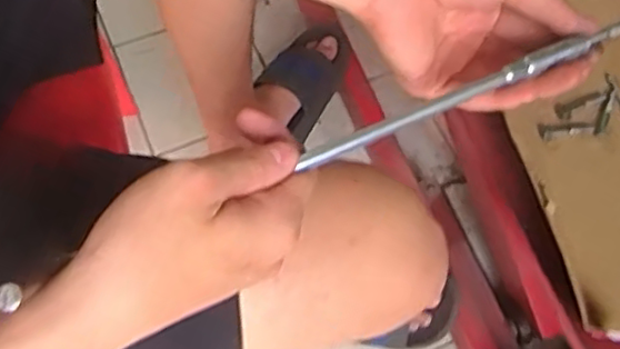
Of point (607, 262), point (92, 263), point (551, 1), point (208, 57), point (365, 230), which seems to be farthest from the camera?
point (208, 57)

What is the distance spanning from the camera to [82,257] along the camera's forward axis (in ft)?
0.865

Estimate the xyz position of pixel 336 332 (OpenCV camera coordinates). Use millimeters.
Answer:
(15, 92, 405)

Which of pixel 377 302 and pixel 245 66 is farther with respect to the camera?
pixel 245 66

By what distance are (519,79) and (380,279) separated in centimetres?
13.5

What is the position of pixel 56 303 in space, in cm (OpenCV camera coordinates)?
(-9.2, 4.7, 25.7)

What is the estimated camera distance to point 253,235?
28.7 centimetres

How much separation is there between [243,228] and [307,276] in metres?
0.108

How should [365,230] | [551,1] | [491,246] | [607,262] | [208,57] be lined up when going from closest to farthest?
[551,1], [365,230], [607,262], [208,57], [491,246]

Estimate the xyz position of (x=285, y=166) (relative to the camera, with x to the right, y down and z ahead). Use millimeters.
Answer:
(-11, -4, 313)

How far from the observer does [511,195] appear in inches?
17.60

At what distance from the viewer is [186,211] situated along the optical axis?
0.272 meters

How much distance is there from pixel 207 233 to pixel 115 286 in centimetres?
3.9

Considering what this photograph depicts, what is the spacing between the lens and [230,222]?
28.0cm

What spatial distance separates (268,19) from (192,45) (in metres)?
0.343

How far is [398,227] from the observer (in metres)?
0.401

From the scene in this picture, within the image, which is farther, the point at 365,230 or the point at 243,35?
the point at 243,35

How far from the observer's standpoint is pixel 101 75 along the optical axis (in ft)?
1.981

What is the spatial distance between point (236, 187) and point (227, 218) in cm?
1.6

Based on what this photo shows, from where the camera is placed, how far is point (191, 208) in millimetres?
272

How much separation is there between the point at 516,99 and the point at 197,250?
17.5 centimetres

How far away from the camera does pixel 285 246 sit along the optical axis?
0.302 meters
